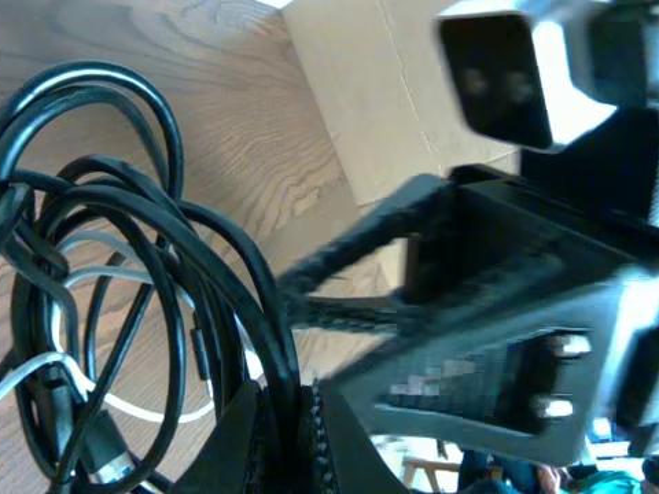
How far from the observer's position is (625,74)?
123 mm

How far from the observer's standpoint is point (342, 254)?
0.156m

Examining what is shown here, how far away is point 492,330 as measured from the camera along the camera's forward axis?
11.6 cm

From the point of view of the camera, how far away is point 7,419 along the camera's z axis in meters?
0.245

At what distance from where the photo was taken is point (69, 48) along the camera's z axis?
36.1 cm

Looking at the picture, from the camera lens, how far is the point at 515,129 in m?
0.154

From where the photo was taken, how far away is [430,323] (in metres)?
0.119

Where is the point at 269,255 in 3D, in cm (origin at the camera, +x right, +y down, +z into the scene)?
(-7.7, 1.1, 56.1)

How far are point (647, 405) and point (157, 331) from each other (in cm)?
33.3

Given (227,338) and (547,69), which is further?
(547,69)

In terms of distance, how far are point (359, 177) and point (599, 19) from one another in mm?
789

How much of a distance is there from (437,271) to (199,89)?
44.2 cm

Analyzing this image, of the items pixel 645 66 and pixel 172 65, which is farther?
pixel 172 65

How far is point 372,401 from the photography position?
0.385 feet

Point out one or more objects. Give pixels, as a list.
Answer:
- black cord [265, 330]

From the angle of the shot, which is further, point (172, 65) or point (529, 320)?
point (172, 65)

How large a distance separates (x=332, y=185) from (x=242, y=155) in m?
0.282

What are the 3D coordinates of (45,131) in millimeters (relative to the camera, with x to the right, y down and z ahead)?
(-216, -89, 320)
